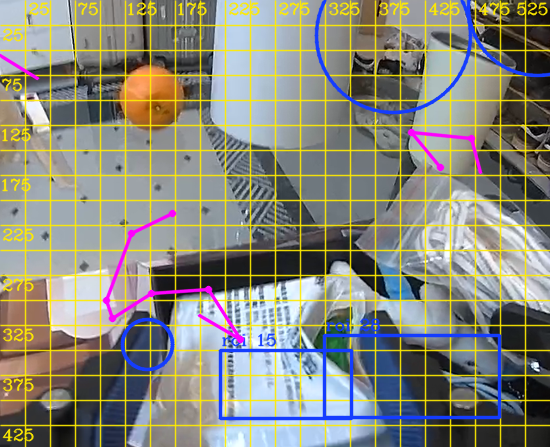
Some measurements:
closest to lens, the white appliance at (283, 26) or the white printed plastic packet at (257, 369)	white printed plastic packet
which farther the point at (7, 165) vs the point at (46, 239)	point at (7, 165)
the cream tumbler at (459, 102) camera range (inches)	12
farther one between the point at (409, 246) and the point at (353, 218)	point at (353, 218)
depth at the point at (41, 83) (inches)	57
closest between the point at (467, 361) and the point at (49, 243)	point at (467, 361)
